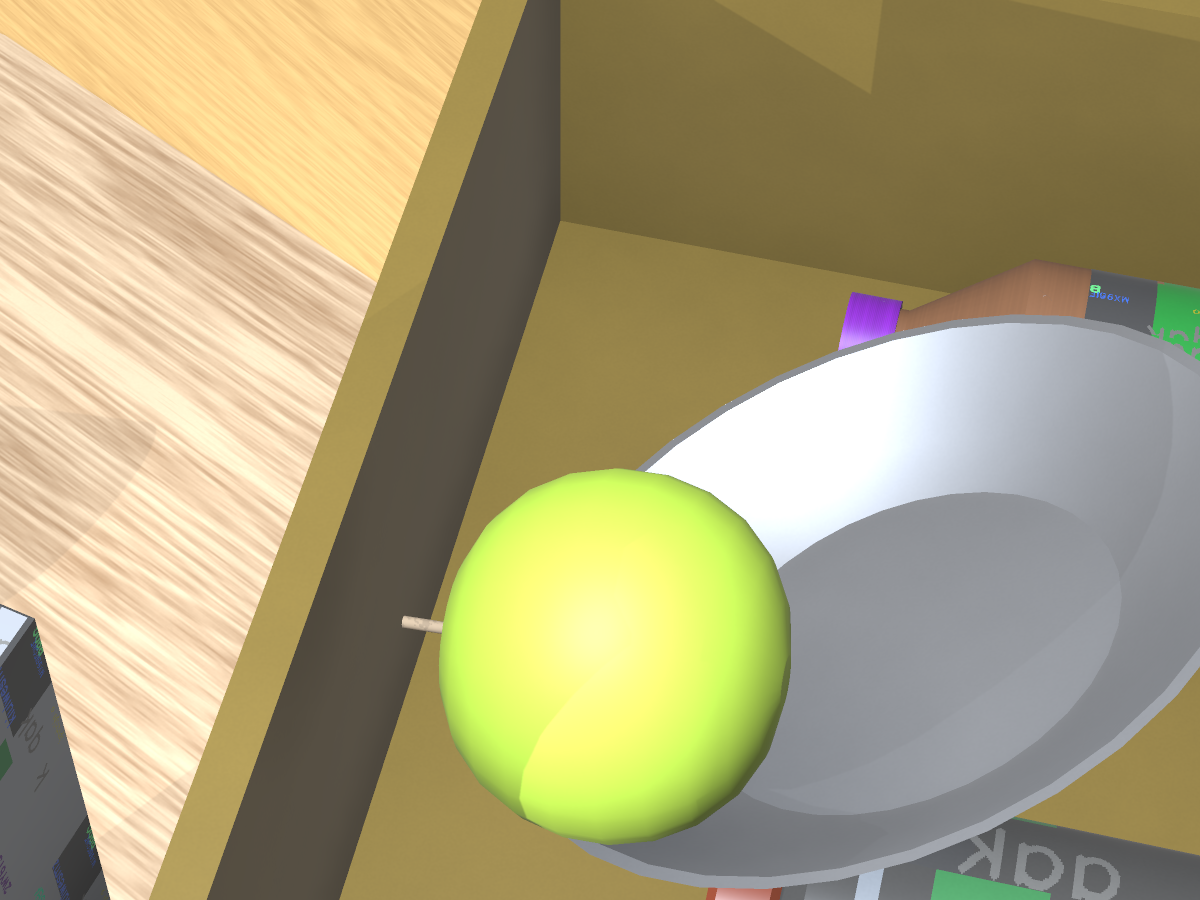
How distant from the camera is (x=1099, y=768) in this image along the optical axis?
0.69m

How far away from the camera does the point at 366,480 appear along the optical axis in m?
0.61

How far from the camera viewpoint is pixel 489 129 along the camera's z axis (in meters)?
0.67

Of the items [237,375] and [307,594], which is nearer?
[307,594]

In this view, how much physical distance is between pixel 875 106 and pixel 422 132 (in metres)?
0.15

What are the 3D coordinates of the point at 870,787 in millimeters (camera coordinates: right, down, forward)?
(56, 69, 584)

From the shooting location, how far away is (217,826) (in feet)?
1.80

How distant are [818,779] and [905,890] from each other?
2.9 cm

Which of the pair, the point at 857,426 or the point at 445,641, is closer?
the point at 445,641

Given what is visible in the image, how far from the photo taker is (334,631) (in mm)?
606

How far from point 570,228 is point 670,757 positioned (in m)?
0.28

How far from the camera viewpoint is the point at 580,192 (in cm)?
78.6

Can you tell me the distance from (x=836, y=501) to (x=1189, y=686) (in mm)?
115

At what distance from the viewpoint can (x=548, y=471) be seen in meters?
0.74

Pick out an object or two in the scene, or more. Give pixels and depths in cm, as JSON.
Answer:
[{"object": "plate", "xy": [950, 584], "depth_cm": 62.3}]

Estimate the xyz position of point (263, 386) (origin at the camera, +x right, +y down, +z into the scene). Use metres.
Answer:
(-0.090, -0.017, 0.765)

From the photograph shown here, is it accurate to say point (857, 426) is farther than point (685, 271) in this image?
No

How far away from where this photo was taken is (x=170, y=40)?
842 millimetres
